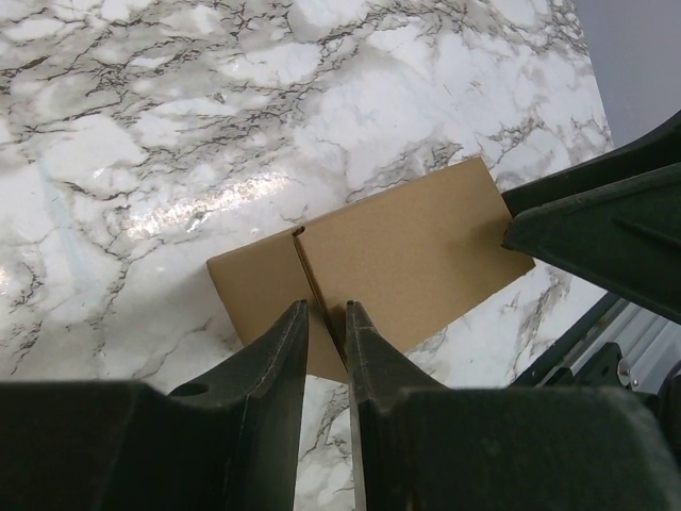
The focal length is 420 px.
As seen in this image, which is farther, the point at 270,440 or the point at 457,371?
the point at 457,371

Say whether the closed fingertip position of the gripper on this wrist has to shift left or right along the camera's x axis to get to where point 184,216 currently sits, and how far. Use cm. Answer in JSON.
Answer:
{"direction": "left", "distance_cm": 7.8}

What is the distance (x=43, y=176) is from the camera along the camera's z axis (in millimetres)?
187

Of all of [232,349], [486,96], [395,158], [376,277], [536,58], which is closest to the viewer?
[376,277]

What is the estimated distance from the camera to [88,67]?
0.202 meters

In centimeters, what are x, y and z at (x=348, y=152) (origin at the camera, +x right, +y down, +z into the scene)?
(0.4, -7.4, 28.6)

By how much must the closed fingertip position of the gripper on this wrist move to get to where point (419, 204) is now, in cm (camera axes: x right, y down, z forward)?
(3.8, -4.2, 2.2)

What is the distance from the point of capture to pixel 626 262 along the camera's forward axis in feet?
0.481

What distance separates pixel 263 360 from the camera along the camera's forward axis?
0.092m

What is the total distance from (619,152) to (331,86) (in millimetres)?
178

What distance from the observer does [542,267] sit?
1.333 feet

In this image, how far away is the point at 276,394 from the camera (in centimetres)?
7.9

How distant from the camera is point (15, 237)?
0.590 feet

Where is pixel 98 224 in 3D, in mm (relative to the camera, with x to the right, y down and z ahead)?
(-117, -17, 198)

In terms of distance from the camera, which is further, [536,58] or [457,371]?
[536,58]

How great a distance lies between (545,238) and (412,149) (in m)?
0.186

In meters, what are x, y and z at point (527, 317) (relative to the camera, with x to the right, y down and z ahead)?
(0.170, 0.053, 0.384)

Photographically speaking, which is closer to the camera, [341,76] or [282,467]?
[282,467]

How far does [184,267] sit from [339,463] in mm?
153

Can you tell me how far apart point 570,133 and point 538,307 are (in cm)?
21.1

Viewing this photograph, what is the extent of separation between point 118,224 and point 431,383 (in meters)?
0.182

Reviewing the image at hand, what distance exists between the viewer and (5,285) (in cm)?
17.7

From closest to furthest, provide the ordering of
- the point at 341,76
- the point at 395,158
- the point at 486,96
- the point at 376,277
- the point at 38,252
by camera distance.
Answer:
the point at 376,277, the point at 38,252, the point at 341,76, the point at 395,158, the point at 486,96

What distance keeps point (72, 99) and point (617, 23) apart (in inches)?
23.97

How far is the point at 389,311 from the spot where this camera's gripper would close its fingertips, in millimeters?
25

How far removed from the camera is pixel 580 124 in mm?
479

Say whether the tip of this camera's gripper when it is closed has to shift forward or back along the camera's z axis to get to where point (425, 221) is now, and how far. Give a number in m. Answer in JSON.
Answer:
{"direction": "forward", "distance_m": 0.022}
